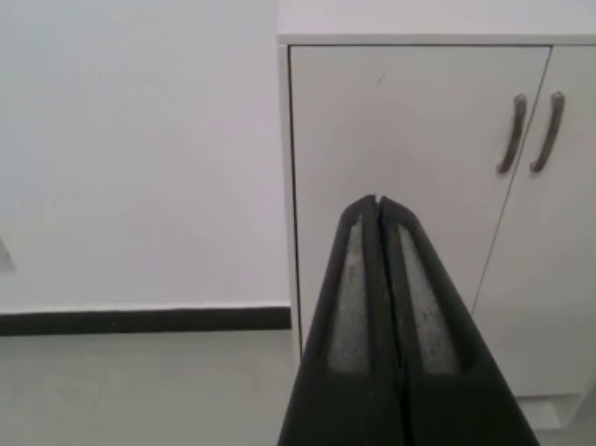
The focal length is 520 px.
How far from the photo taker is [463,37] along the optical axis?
52.2cm

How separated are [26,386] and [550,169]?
1.189m

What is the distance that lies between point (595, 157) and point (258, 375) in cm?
87.1

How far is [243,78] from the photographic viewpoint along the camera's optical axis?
0.885m

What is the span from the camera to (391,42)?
1.716 feet

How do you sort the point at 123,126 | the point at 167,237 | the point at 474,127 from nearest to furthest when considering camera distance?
the point at 474,127, the point at 123,126, the point at 167,237

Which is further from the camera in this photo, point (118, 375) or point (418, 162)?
point (118, 375)

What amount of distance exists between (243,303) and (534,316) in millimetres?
681

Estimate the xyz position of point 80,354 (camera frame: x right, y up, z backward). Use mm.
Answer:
(-517, -315, -1268)

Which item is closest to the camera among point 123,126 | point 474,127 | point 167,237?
point 474,127

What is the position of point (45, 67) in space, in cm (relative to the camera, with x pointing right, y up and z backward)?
(-40.7, 25.2, -87.5)

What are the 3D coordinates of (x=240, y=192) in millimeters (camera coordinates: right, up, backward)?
(-111, 60, -1042)

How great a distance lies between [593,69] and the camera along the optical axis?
21.48 inches

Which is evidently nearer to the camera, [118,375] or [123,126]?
[123,126]

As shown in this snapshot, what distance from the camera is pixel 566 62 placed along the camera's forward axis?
0.541 meters

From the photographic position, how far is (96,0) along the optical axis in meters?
0.811

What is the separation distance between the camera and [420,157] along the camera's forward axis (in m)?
0.617

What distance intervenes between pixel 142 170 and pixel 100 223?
16.8 centimetres

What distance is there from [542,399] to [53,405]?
109.1 centimetres

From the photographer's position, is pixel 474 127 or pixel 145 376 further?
pixel 145 376

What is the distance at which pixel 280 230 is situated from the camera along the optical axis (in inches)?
42.97

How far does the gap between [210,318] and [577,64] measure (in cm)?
98.2

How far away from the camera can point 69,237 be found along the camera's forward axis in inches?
43.99
